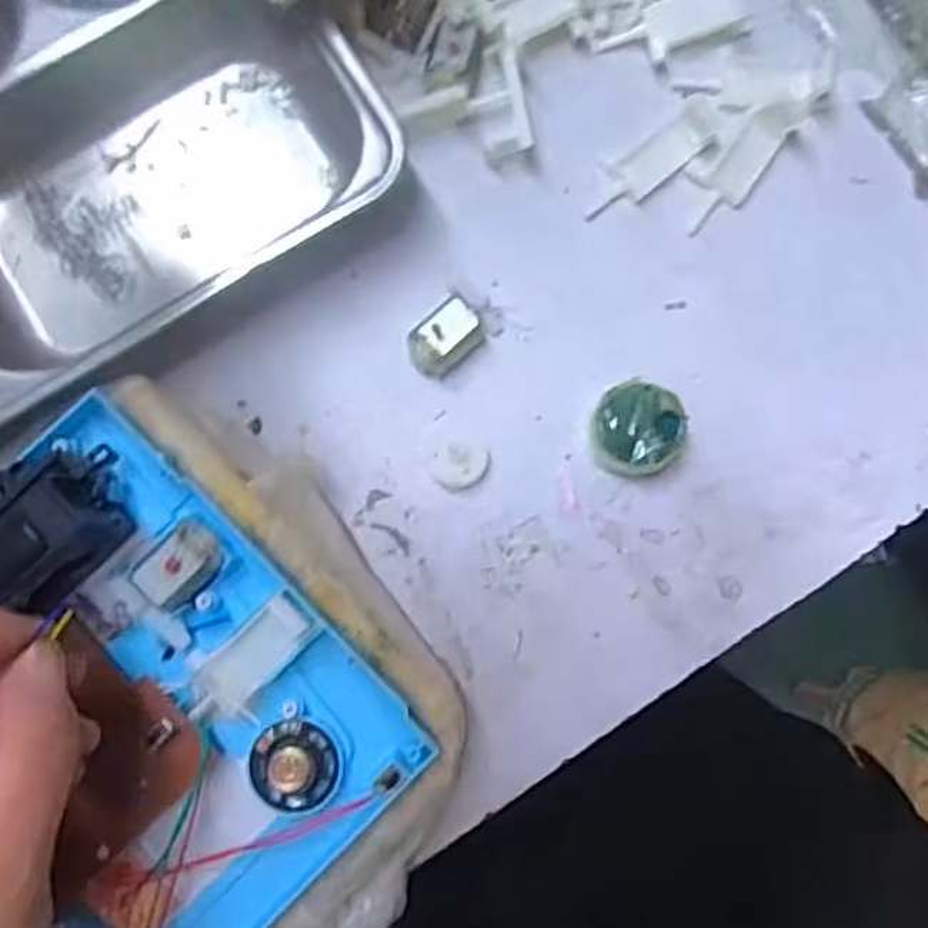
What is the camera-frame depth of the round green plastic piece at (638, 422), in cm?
30.3
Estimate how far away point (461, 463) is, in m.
0.303
